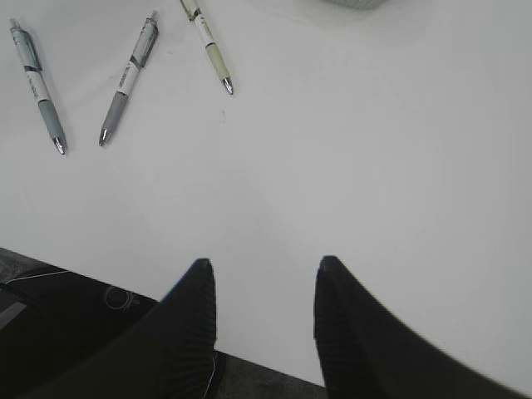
From the tips of the fingers, how far is it to the pen near x=22, y=41? A rough figure will do. Don't use digits. -> Four hundred four millimetres
